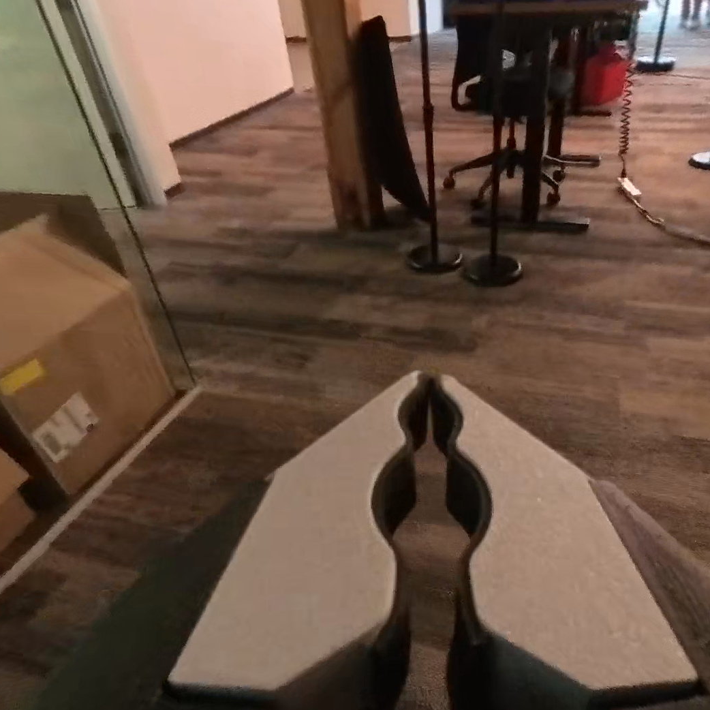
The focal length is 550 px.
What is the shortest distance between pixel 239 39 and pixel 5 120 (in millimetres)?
2404

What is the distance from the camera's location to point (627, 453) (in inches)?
52.76

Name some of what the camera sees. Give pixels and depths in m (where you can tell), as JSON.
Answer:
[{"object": "wooden post", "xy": [329, 15], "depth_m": 2.367}, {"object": "floor cable", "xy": [704, 238]}]

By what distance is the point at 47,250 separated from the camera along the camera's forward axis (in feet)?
4.977

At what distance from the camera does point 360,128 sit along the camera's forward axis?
254.3 centimetres

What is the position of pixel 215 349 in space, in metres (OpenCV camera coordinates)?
(-0.457, 0.004, 2.050)

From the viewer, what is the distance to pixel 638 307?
193.6 centimetres

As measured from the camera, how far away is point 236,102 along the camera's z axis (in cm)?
508.3

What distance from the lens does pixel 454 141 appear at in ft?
13.254

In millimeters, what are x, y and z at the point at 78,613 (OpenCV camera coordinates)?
(-571, 560, 1203)

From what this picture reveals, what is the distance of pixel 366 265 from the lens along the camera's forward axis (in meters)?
2.512

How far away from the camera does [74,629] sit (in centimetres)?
116.9

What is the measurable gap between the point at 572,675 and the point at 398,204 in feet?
10.318
